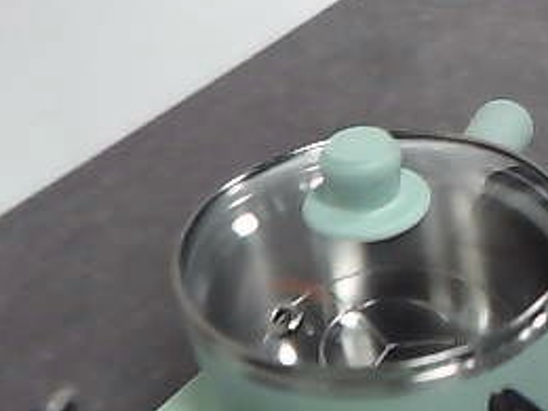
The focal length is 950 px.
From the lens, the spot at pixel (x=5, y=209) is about 742 millimetres away.
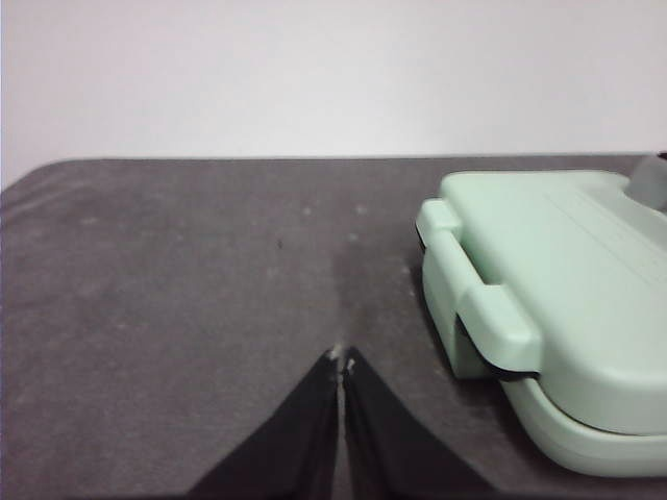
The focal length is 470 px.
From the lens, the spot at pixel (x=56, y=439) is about 268 millimetres away.
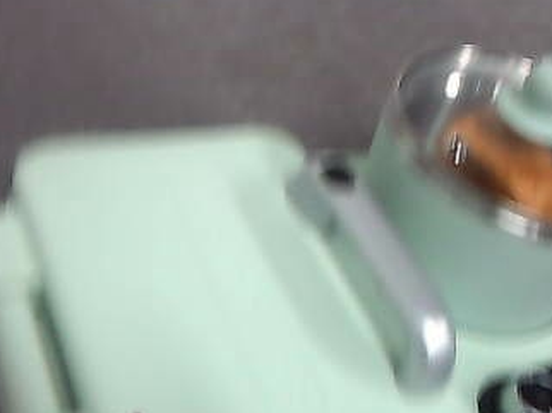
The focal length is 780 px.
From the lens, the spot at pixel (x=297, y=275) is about 393 millimetres away.
